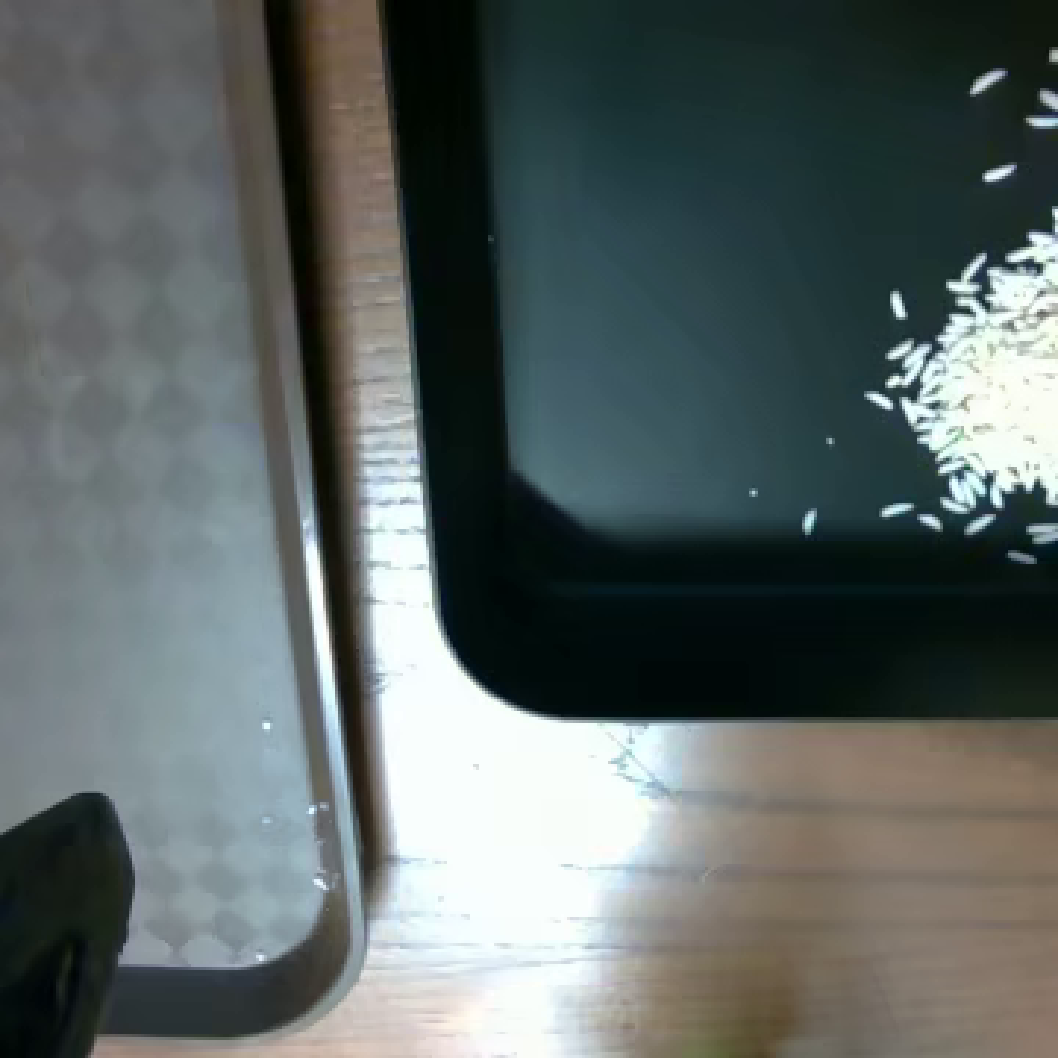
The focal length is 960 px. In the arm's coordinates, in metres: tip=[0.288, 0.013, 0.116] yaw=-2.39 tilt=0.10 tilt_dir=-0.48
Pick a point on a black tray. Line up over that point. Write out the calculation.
Black tray: pixel (689, 163)
Where the gripper would land: (601, 496)
Gap right in the image ~ 0.017 m
Gap up in the image ~ 0.071 m
Image right, in the arm's axes = (cos(yaw), sin(yaw)) = (cos(-2.39), sin(-2.39)) = (-0.731, -0.683)
Image up, in the arm's axes = (-sin(yaw), cos(yaw)) = (0.683, -0.731)
Move = gap right * image right + gap up * image up = 0.017 * (-0.731, -0.683) + 0.071 * (0.683, -0.731) = (0.036, -0.064) m
New position = tip + move = (0.288, 0.013) + (0.036, -0.064) = (0.324, -0.051) m
Distance to move = sqrt(0.036**2 + (-0.064)**2) = 0.073 m
Lined up before moving (within 0.02 m)? 0.073 >= 0.02, so no
